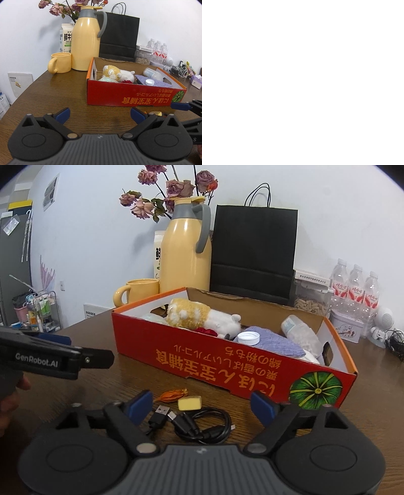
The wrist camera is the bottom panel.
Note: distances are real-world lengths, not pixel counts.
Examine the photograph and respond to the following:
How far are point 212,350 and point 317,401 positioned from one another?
131mm

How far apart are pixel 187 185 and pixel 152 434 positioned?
1.899 ft

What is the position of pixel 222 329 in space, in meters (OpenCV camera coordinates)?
(0.033, -0.033, 0.320)

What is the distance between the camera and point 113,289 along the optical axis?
93.0 centimetres

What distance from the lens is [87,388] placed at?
206 mm

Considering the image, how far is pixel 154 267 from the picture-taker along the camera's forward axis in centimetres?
55.2

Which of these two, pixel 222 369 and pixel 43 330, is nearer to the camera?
pixel 222 369

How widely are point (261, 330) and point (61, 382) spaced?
32.7 centimetres

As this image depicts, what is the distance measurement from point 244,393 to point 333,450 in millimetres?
165

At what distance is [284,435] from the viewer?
0.064 metres

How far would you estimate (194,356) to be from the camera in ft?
0.711

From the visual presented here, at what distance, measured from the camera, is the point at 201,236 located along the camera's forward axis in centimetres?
37.6

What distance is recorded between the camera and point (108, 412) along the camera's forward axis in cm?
7.6

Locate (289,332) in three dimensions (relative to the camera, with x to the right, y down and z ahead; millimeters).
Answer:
(145, -26, 292)

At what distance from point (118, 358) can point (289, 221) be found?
0.520m

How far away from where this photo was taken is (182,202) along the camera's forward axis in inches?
14.67

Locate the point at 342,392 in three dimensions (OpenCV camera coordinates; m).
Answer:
(0.147, 0.047, 0.154)

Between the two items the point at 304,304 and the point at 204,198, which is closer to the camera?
the point at 204,198

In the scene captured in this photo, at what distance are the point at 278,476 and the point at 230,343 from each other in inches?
6.00

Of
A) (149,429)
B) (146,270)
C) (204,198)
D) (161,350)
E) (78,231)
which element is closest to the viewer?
(149,429)

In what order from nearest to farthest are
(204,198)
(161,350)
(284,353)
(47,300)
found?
(284,353)
(161,350)
(204,198)
(47,300)

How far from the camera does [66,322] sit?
4.427 feet

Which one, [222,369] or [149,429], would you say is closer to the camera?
[149,429]
